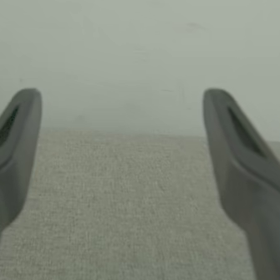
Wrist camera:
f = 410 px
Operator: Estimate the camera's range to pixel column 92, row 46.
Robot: 21.8 in
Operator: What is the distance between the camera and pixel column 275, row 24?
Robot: 21.9 in
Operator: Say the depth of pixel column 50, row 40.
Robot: 21.4 in
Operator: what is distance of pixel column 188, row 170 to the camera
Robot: 14.9 in
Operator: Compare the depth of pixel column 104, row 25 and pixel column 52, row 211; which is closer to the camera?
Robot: pixel column 52, row 211
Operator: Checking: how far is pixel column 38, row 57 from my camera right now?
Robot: 21.9 in
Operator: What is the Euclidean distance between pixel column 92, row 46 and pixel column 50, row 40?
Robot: 2.3 in
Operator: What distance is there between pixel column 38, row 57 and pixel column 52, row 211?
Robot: 12.3 in
